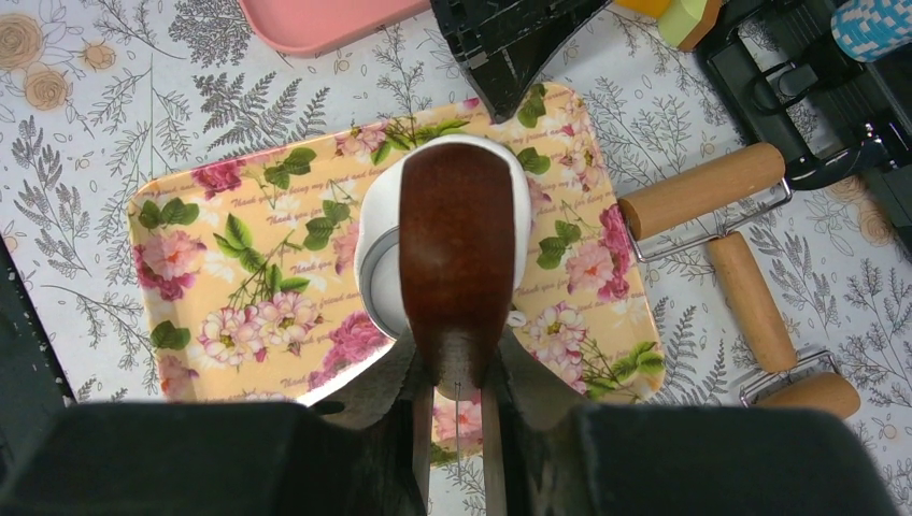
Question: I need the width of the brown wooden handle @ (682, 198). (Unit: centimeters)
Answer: ~2.9 cm

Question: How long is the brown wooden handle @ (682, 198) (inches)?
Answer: ~4.3 in

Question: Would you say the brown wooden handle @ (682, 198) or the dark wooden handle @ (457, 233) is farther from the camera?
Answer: the brown wooden handle

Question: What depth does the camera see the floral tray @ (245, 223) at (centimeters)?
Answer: ~29.6 cm

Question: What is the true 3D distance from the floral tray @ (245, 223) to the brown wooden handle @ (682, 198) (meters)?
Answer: ~0.276 m

